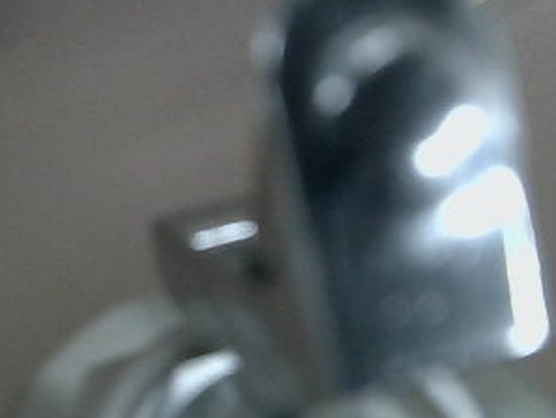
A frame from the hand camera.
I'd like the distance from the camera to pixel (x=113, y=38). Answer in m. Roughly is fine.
0.38

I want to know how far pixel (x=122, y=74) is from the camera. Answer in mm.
381

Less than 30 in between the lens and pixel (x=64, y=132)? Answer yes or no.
Yes.

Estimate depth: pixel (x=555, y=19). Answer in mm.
461

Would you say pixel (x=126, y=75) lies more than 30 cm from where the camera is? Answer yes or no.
Yes.

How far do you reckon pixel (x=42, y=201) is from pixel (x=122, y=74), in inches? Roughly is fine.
3

